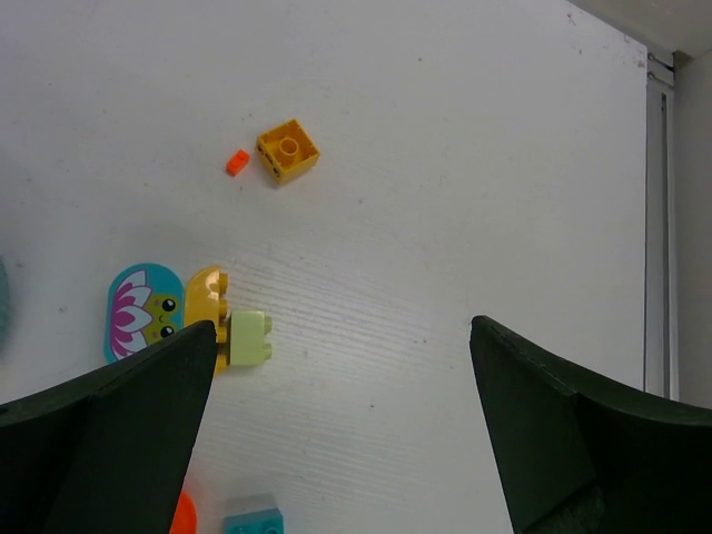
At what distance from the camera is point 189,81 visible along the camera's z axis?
1.018 feet

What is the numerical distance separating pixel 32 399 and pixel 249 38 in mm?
323

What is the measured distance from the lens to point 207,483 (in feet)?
0.831

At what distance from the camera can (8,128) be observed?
26.5 centimetres

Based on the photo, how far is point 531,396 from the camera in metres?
0.096

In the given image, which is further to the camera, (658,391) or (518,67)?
(518,67)

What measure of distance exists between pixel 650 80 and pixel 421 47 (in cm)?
30.6

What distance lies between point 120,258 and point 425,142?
24.3 cm

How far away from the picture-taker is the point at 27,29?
11.15 inches

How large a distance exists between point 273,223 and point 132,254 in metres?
0.090

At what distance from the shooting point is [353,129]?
34.4cm

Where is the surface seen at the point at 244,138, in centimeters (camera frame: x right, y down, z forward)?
(-8.1, -9.4, 31.3)

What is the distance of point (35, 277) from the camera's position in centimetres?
25.1

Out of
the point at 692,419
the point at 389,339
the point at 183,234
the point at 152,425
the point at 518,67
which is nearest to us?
the point at 692,419

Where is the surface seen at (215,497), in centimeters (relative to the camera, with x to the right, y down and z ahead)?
(-8.3, 13.2, 25.3)

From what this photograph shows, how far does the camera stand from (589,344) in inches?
14.45

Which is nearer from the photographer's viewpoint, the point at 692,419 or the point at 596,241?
the point at 692,419
